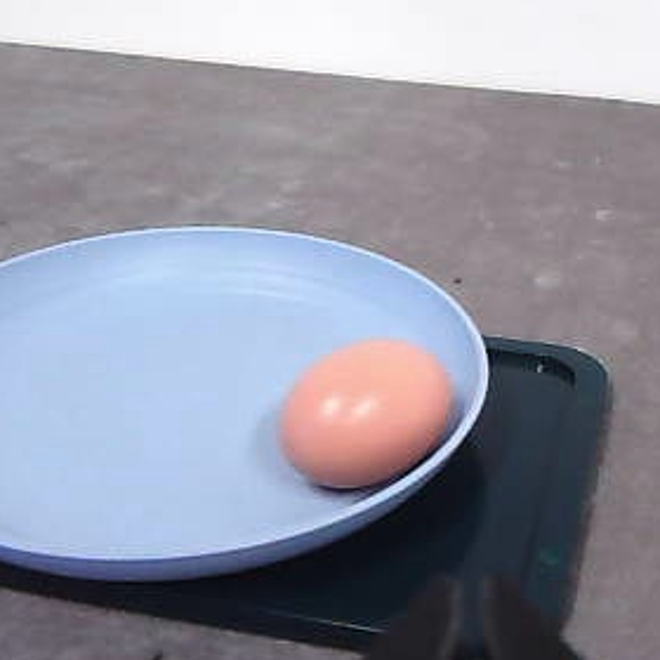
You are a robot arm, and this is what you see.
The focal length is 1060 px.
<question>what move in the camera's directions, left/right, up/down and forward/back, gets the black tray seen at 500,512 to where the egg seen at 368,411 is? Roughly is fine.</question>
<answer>left: 40 millimeters, up: 33 millimeters and back: 16 millimeters</answer>
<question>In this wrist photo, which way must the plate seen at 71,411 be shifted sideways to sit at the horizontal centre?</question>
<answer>right</answer>
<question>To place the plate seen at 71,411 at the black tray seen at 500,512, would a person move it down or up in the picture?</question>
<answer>down</answer>
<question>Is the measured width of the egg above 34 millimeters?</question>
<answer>yes</answer>
